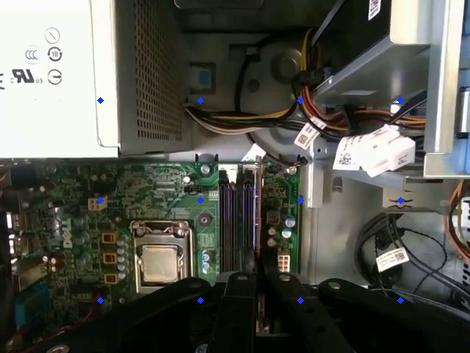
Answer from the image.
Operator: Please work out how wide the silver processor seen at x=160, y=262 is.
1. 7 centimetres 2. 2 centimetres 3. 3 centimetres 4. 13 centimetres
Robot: 3. 3 centimetres
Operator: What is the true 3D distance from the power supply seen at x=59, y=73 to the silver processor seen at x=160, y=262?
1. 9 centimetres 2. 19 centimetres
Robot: 2. 19 centimetres
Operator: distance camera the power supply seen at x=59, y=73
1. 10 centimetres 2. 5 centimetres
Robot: 1. 10 centimetres
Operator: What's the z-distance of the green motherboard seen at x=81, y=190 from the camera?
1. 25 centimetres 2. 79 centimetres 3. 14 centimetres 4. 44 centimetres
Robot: 1. 25 centimetres
